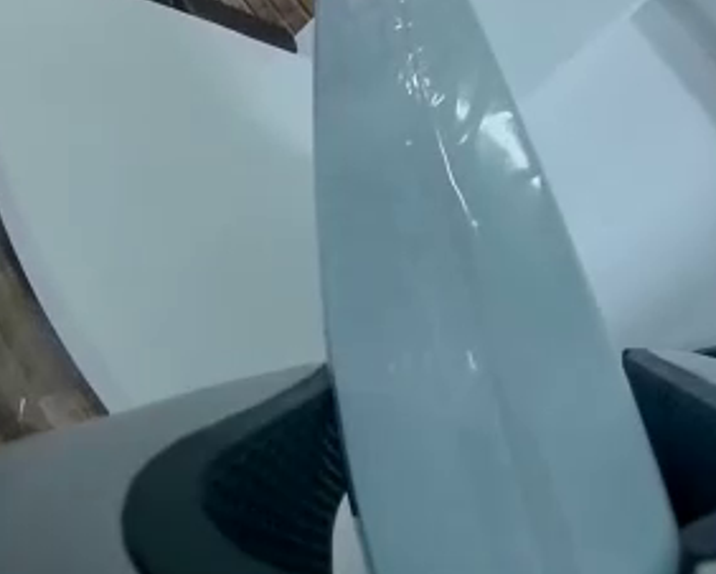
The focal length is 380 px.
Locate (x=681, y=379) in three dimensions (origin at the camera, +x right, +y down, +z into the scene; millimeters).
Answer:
(58, 22, 58)

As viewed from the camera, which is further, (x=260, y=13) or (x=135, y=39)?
(x=260, y=13)

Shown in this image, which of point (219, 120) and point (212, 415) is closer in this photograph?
point (212, 415)

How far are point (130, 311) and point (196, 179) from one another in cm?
11.7

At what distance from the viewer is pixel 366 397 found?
0.084 meters

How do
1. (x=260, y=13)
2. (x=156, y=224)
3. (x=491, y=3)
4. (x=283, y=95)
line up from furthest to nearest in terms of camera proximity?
(x=260, y=13) > (x=491, y=3) > (x=283, y=95) > (x=156, y=224)

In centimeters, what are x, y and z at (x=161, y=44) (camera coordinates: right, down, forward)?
(-19.3, -20.2, 30.4)

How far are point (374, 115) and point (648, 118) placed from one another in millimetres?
858

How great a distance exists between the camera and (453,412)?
0.077m

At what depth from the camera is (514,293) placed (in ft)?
0.252

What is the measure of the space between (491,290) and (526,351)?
15 millimetres

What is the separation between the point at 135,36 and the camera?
0.280 meters

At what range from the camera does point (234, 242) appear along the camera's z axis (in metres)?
0.272

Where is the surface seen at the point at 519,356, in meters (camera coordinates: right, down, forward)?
(0.031, 0.015, 0.074)

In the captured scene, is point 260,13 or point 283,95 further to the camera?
point 260,13

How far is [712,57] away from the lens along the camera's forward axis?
0.493 m

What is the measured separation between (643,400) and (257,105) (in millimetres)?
423

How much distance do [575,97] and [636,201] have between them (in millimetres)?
283

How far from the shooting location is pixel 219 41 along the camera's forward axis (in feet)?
1.280

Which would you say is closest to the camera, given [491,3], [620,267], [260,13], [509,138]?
[509,138]

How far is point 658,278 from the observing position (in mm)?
730

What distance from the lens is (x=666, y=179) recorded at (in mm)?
642

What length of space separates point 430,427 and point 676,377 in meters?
0.050
